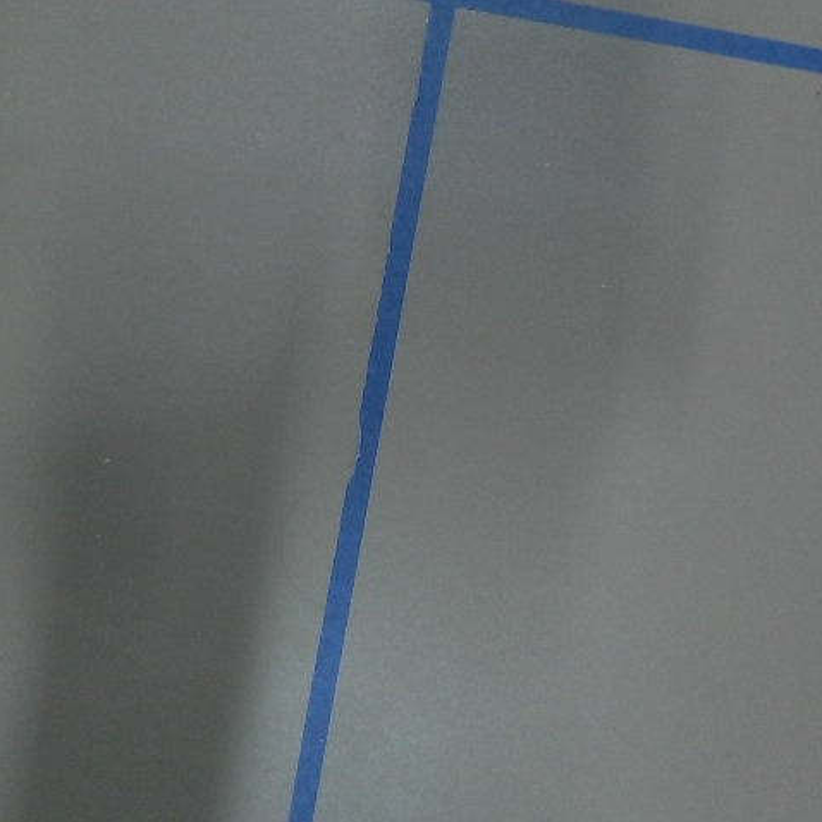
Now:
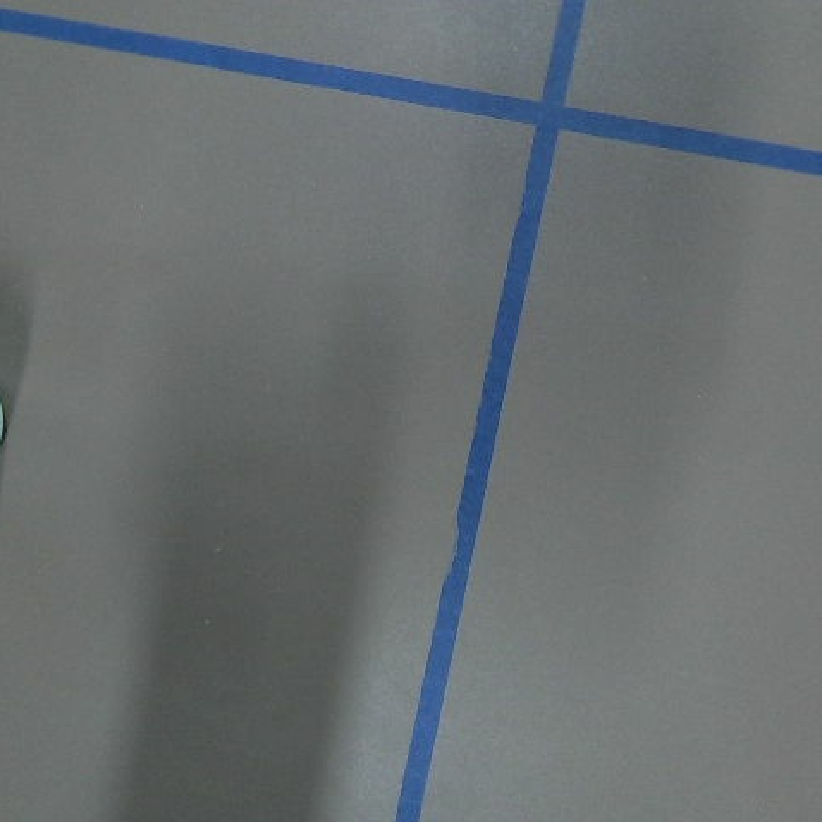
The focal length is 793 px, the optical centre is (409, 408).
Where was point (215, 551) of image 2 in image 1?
[105, 461]
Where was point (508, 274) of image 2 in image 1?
[405, 161]
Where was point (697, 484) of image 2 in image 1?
[603, 375]
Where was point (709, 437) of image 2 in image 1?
[614, 327]
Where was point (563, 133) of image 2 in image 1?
[460, 11]
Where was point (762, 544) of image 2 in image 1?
[669, 434]
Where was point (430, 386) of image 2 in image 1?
[327, 281]
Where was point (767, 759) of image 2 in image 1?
[677, 649]
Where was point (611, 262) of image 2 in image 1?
[512, 147]
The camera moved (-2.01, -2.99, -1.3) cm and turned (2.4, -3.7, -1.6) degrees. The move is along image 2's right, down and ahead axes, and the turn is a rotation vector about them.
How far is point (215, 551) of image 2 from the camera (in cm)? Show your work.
In image 1: (105, 461)
Lens distortion: small
Corrected for the turn = (105, 461) rotated by (-2.4, 3.7, 1.6) degrees = (160, 485)
Shift in y = 485 − 551 = -66 px
Pixels from centre = 485 − 408 = 77 px
Depth = (focal length × move down − pixels from centre × move ahead) / shift = (793 × (-2.99) − 77 × (-1.3)) / (-66) = (-2371.07 − (-100.1)) / (-66) = -2270.97 / (-66) = 34.4 cm
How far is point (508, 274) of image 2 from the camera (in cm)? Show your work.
In image 1: (405, 161)
Lens distortion: small
Corrected for the turn = (405, 161) rotated by (-2.4, 3.7, 1.6) degrees = (462, 197)
Shift in y = 197 − 274 = -77 px
Pixels from centre = 197 − 408 = -211 px
Depth = (focal length × move down − pixels from centre × move ahead) / shift = (793 × (-2.99) − (-211) × (-1.3)) / (-77) = (-2371.07 − 274.3) / (-77) = -2645.37 / (-77) = 34.4 cm
